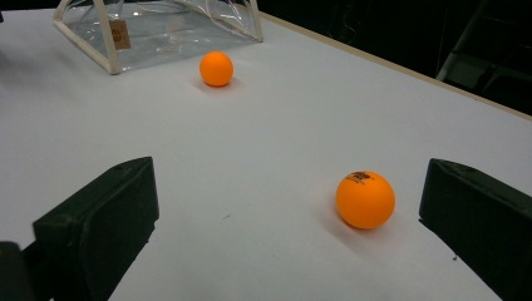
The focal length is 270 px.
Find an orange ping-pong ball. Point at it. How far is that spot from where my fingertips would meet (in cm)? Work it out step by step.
Where the fingertips would meet: at (287, 166), depth ≈ 11.2 cm
Orange ping-pong ball: at (364, 191), depth ≈ 17.8 cm
Forward = object depth − fingertip depth = 17.8 − 11.2 = 6.6 cm
Right of the fingertips ≈ 5.6 cm
Down from the fingertips ≈ 2.0 cm
Distance = √(forward² + right² + down²) = √(6.6² + 5.6² + 2.0²) = 8.9 cm
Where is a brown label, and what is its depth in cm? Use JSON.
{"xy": [118, 26], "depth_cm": 31.1}
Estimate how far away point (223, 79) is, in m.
0.321
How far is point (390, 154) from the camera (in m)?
0.268
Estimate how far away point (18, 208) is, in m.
0.178
